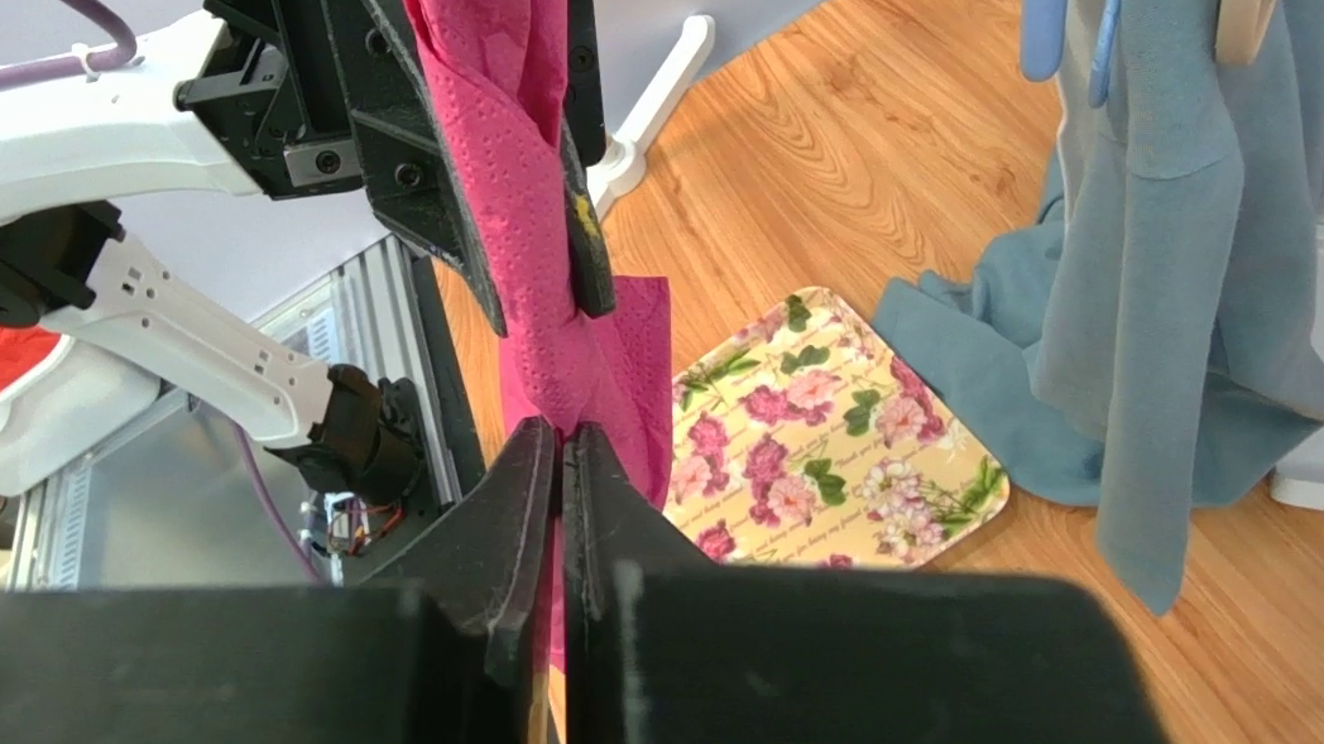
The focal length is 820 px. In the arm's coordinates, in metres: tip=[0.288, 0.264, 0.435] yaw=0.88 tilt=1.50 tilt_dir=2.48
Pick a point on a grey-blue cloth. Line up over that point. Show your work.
Grey-blue cloth: pixel (1193, 403)
Where the gripper would land: (553, 435)
Gap right in the picture ≈ 0.147 m
Gap up in the picture ≈ 0.064 m
Picture right, in the arm's axes = (cos(yaw), sin(yaw)) = (cos(0.88), sin(0.88)) = (0.637, 0.771)
Picture up, in the arm's axes = (-sin(yaw), cos(yaw)) = (-0.771, 0.637)
Move = gap right × picture right + gap up × picture up = 0.147 × (0.637, 0.771) + 0.064 × (-0.771, 0.637) = (0.044, 0.154) m
Goal = tip + move = (0.288, 0.264) + (0.044, 0.154) = (0.332, 0.418) m
Length of the move = √(0.044² + 0.154²) = 0.160 m
Lined up before moving (within 0.02 m)? 0.160 ≥ 0.02, so no
